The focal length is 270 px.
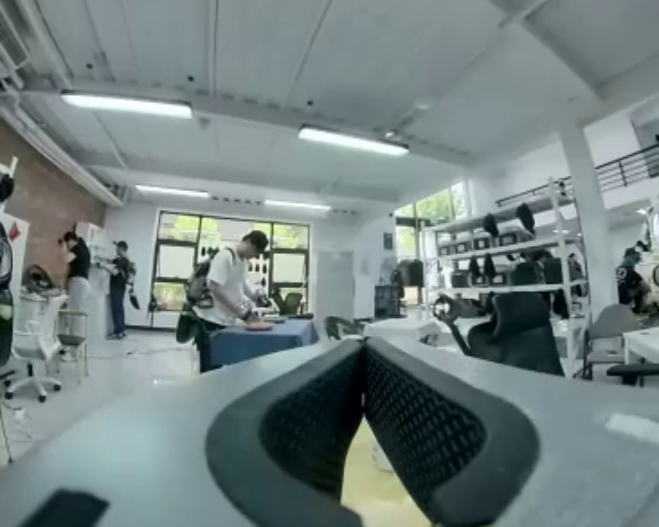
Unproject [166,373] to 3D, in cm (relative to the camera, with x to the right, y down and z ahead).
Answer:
(-203.6, 144.5, 324.8)

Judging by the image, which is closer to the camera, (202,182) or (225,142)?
(225,142)

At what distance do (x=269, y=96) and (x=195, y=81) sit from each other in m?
0.742

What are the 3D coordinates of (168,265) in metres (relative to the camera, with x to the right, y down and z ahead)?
(-3.604, 0.161, 5.836)

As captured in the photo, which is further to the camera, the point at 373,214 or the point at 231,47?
the point at 373,214

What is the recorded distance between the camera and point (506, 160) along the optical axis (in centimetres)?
294.7

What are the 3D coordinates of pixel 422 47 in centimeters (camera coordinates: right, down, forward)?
(70.5, -166.8, 159.9)

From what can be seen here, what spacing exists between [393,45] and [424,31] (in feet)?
0.896

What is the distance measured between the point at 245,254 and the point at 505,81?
9.543 ft

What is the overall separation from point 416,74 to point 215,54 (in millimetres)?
1779

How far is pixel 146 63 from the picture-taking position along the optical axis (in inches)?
71.43

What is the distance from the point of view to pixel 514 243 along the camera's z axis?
8.688 ft

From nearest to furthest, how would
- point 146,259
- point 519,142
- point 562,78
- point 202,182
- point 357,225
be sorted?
1. point 562,78
2. point 519,142
3. point 202,182
4. point 146,259
5. point 357,225

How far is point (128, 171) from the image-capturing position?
12.618ft

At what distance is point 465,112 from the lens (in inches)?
94.56

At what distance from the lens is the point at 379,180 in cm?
460.8

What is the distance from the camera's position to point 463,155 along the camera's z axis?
3396 mm

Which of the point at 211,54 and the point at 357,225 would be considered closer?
the point at 211,54

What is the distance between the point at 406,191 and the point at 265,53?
394.5 cm

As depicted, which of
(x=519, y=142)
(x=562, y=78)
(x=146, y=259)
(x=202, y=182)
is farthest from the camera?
(x=146, y=259)

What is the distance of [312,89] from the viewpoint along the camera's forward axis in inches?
87.73

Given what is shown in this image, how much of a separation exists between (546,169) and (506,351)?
26.735ft

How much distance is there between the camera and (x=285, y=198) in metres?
5.288
